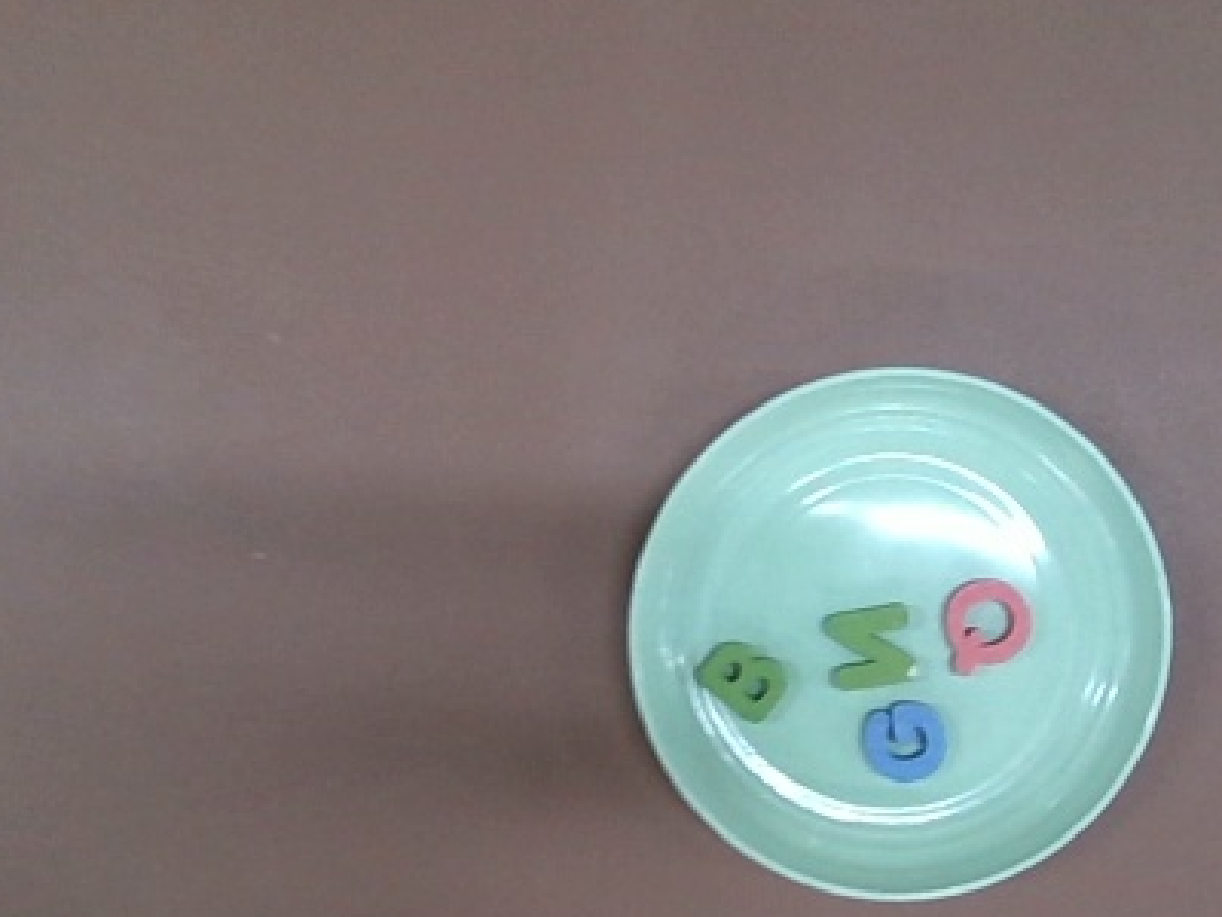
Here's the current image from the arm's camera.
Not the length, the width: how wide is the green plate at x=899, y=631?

The green plate at x=899, y=631 is approximately 19.8cm in width.

